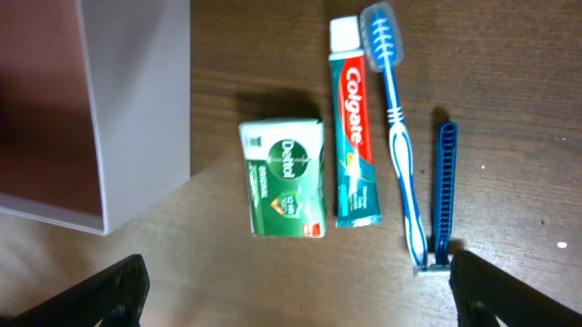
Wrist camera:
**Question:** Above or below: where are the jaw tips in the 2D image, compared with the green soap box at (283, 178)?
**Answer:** The jaw tips appear below the green soap box at (283, 178) in the 2D image.

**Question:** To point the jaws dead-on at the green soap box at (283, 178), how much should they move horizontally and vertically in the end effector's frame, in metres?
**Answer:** Go 0.004 metres to the left and 0.022 metres down.

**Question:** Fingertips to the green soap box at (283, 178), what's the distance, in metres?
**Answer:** I estimate 0.109 metres.

